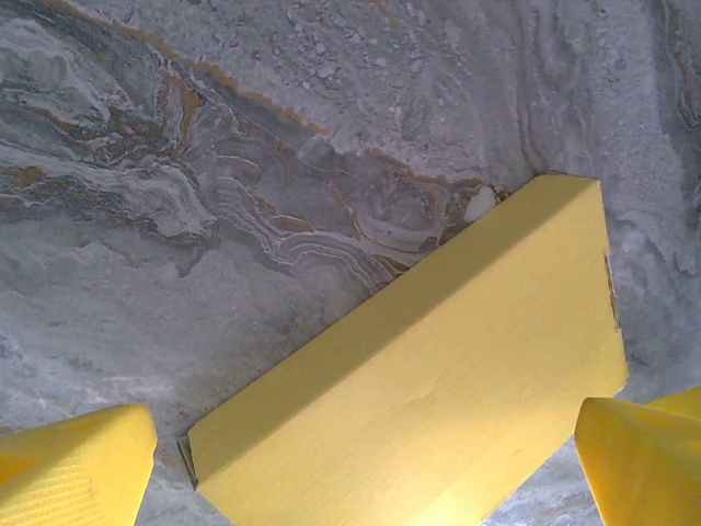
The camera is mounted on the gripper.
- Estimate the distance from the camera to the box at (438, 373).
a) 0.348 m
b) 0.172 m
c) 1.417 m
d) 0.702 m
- b
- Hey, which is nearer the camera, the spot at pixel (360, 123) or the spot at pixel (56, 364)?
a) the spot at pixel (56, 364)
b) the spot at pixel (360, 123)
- a
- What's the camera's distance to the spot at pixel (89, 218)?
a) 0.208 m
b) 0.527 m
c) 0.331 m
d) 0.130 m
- d
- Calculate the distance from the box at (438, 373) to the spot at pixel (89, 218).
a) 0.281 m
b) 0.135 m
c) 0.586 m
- b
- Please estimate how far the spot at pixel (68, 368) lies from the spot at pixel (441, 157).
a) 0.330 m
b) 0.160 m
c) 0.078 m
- b
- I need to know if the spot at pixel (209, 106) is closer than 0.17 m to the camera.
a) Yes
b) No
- a
